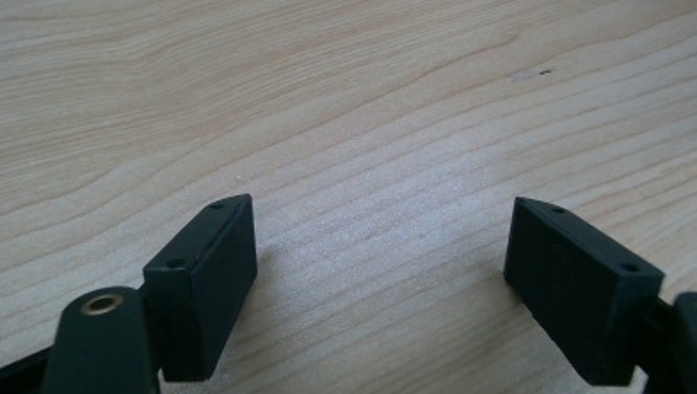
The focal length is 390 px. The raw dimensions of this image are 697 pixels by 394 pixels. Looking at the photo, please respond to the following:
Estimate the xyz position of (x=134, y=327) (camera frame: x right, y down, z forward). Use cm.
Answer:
(-3.2, 2.0, 5.7)

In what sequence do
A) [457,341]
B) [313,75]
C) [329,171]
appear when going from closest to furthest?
[457,341]
[329,171]
[313,75]

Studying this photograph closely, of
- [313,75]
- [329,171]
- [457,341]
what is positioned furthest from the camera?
[313,75]

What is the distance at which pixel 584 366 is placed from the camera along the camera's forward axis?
0.07 meters

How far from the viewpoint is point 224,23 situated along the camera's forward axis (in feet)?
0.51

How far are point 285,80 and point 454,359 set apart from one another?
0.352 feet

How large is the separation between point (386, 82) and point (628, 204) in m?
0.09

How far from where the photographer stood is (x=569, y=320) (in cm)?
7.0

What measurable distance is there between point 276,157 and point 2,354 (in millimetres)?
87

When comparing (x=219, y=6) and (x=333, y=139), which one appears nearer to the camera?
(x=333, y=139)

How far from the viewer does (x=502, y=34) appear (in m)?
0.16

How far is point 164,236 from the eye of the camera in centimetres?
11.1

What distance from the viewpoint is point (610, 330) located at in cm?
6.2

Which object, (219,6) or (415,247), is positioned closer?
(415,247)

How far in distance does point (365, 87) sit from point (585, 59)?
0.09m

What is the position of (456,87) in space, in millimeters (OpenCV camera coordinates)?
(39, -40, 141)

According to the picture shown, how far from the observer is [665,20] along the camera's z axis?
16.1 centimetres

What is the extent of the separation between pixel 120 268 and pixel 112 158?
39 mm

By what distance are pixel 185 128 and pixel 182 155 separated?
1.1cm

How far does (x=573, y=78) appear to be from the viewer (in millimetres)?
144

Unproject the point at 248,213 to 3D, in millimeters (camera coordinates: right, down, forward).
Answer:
(-23, 4, 87)

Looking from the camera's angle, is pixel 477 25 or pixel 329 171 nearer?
pixel 329 171

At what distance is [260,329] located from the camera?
99 mm
